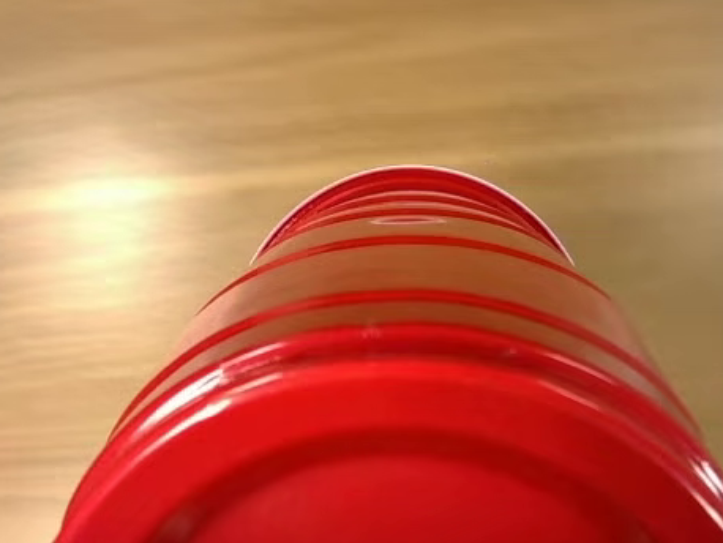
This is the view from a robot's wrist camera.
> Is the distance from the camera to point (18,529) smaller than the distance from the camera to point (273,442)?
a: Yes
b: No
b
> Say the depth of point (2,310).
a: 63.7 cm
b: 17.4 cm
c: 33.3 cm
c
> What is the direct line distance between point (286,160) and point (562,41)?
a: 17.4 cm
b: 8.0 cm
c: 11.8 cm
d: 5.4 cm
a
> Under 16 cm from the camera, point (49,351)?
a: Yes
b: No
b
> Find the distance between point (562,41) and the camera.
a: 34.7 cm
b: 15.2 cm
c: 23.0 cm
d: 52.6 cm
a
